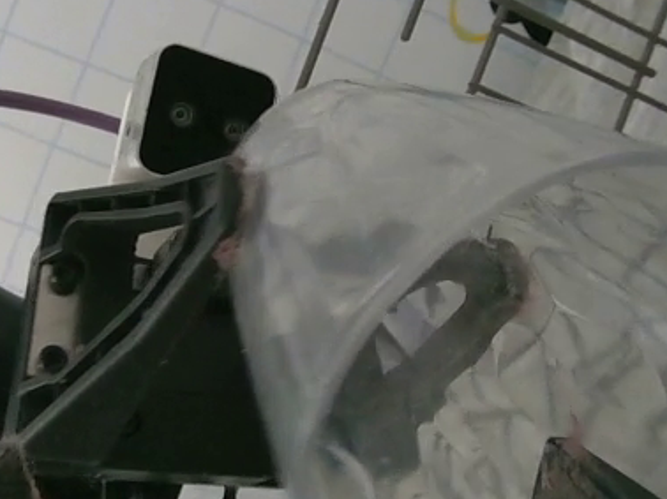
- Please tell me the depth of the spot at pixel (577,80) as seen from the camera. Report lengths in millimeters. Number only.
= 568
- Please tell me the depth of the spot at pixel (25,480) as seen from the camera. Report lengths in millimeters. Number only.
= 92
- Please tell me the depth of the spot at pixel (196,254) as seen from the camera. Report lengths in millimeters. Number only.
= 122
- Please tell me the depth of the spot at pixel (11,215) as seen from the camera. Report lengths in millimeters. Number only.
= 604
